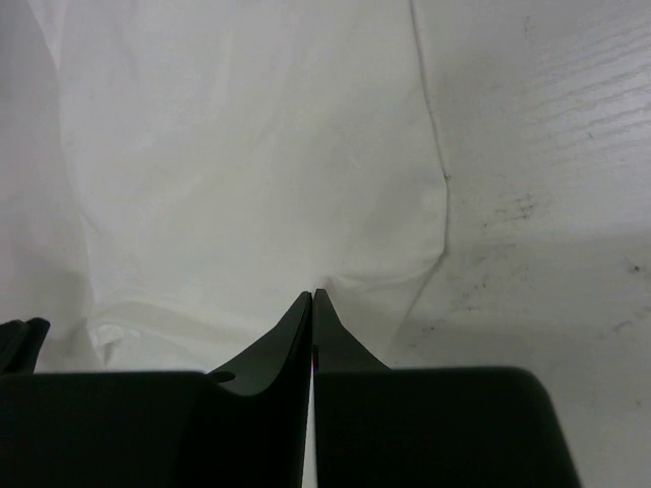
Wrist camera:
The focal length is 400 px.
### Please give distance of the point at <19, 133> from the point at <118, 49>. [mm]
237 millimetres

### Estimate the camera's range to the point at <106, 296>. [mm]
339 millimetres

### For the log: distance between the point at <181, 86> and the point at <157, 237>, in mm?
102 millimetres

